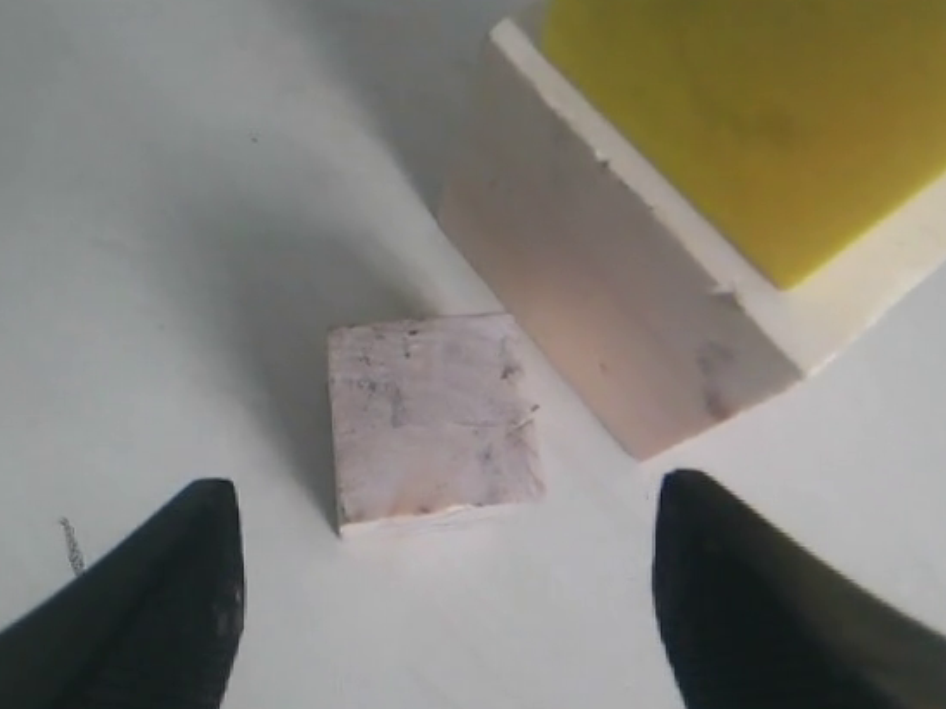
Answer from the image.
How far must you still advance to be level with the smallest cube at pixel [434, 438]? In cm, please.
4.4
